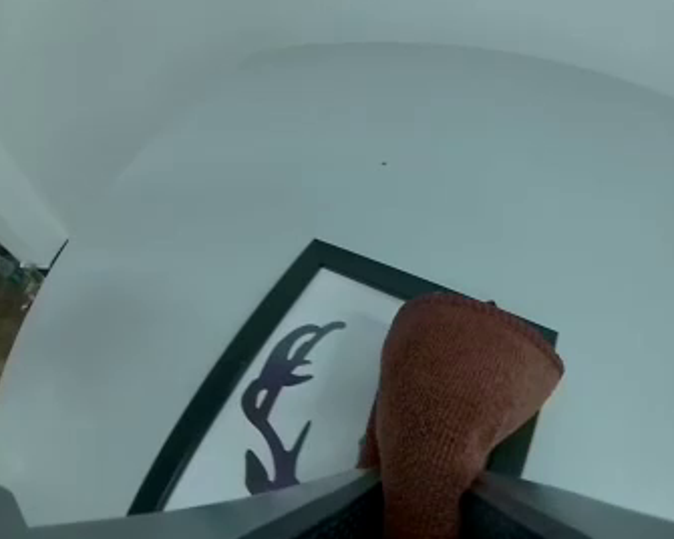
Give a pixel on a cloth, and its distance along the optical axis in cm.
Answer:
(461, 403), 8.2 cm

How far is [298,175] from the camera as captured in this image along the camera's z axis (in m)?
0.265

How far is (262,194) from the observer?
259 mm

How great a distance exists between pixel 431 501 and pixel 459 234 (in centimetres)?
16.2

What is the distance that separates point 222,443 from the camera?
0.139m

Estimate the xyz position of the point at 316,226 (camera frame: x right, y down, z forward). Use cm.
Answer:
(-1.4, -3.0, 22.1)

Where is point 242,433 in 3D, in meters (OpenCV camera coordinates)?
(-0.050, 0.078, 0.140)

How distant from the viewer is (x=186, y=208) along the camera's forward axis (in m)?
0.274

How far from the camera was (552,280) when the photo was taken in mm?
154

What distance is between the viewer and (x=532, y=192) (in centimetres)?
20.7

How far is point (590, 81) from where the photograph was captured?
15.59 inches

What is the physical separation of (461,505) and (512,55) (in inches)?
28.70

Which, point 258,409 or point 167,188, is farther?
point 167,188

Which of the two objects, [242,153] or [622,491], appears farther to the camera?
[242,153]

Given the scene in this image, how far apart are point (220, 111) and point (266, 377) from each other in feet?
1.280

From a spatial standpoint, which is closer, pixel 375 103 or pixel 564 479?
pixel 564 479

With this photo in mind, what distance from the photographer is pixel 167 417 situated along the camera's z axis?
0.155 metres

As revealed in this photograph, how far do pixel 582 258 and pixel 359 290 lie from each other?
14.9 centimetres
